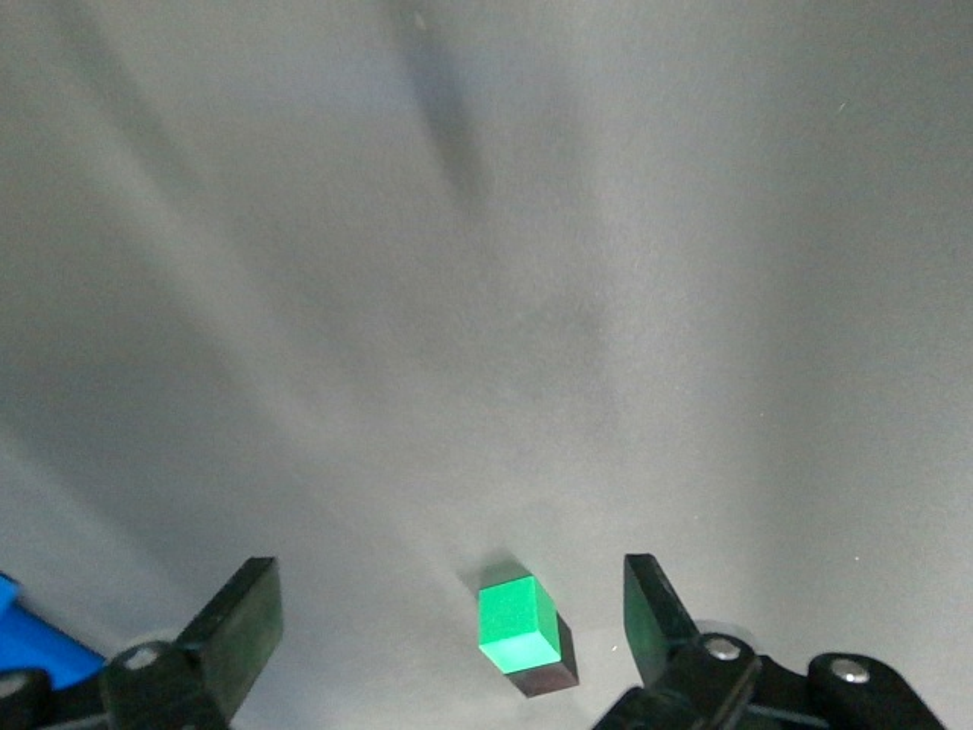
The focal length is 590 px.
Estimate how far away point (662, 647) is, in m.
0.116
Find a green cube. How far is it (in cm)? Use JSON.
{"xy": [519, 615], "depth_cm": 31.9}
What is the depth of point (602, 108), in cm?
18.5
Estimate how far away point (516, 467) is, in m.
0.281
